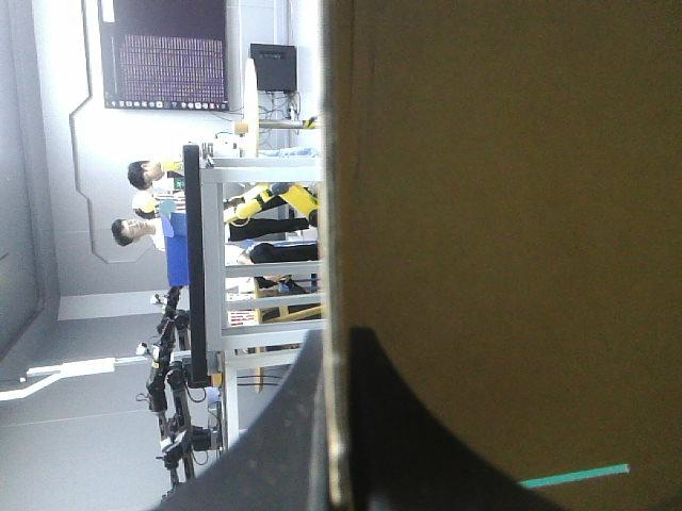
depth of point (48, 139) 467.0 centimetres.
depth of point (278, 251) 205.2 centimetres.
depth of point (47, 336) 456.0 centimetres.
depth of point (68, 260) 487.0 centimetres.
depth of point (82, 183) 479.6 centimetres.
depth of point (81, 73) 465.0 centimetres.
